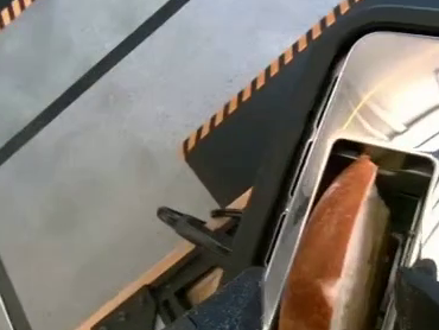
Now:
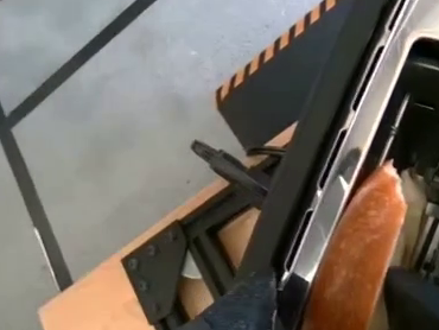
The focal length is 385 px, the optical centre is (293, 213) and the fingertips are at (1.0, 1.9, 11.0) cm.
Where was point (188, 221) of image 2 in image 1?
[156, 285]
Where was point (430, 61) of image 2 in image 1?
[350, 152]
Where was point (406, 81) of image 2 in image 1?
[334, 162]
